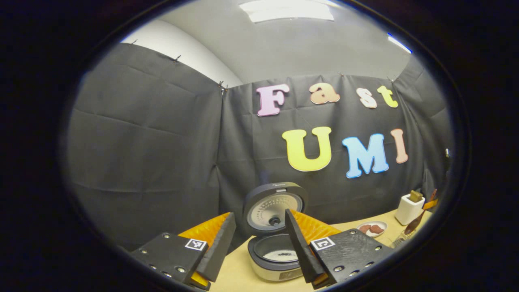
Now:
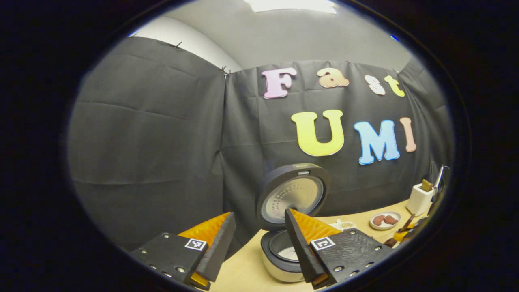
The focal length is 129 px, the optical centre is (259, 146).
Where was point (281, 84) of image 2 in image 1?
[274, 102]
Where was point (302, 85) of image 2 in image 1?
[294, 102]
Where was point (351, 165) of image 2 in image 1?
[338, 179]
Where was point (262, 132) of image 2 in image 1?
[255, 148]
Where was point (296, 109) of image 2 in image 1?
[287, 127]
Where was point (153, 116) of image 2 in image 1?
[155, 132]
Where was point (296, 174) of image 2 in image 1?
[275, 191]
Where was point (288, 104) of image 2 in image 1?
[280, 122]
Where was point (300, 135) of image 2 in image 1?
[290, 152]
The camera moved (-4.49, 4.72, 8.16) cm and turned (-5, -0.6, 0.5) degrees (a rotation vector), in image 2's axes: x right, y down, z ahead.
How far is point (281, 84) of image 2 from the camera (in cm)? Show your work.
In image 1: (274, 102)
Lens distortion: too large to triangulate
Depth ≈ 100.4 cm
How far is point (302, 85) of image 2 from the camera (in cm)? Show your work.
In image 1: (294, 102)
Lens distortion: too large to triangulate
Depth ≈ 93.4 cm
